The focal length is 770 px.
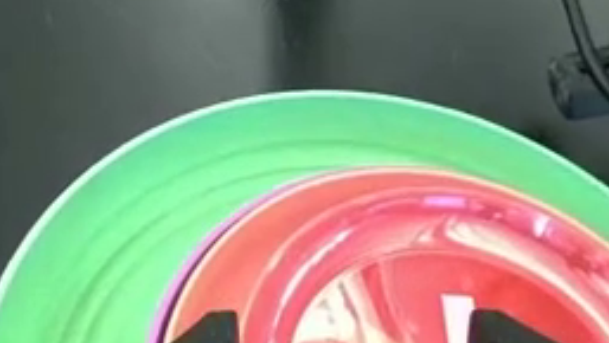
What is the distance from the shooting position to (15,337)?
0.713ft

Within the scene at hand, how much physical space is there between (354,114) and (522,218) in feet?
0.25

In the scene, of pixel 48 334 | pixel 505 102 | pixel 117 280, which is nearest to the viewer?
pixel 48 334

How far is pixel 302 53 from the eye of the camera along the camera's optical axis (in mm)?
390

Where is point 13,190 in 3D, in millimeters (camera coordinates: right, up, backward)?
(-117, -8, -303)

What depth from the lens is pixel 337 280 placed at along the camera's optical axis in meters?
0.25

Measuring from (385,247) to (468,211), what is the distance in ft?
0.12

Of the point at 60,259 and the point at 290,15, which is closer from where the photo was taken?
the point at 60,259

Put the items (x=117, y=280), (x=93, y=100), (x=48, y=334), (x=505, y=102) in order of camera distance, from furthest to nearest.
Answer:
1. (x=505, y=102)
2. (x=93, y=100)
3. (x=117, y=280)
4. (x=48, y=334)

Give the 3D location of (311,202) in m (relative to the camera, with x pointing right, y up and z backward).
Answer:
(0.002, -0.011, -0.268)

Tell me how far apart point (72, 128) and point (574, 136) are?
239 mm

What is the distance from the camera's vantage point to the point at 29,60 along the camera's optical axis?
354 millimetres

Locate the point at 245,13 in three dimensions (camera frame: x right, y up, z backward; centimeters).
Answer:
(-3.1, 8.1, -40.3)

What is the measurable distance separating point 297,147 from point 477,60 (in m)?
0.15

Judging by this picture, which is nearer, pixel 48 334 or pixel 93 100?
pixel 48 334

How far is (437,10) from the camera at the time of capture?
0.43 metres

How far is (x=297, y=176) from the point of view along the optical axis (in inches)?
11.66

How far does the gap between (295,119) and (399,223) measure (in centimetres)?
6.0

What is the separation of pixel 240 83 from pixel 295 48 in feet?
0.13

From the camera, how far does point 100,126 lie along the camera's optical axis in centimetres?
33.3

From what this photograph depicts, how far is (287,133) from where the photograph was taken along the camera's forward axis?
29.9 centimetres

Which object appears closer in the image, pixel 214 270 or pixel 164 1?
pixel 214 270

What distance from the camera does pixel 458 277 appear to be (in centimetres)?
26.7
